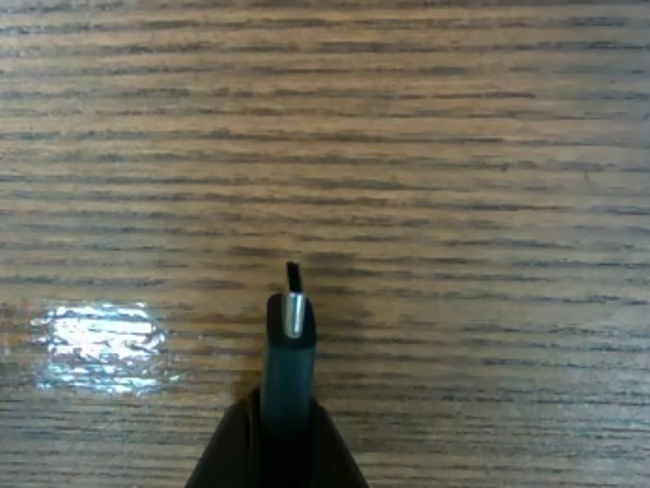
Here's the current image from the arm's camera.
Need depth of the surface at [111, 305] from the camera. around 3.5 in
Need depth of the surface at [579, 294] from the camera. around 3.5 in
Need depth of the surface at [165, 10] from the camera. around 2.8 in
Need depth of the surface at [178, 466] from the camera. around 4.0 in
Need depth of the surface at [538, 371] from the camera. around 3.7 in
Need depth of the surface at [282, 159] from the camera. around 3.1 in
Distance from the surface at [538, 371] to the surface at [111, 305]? around 2.5 in
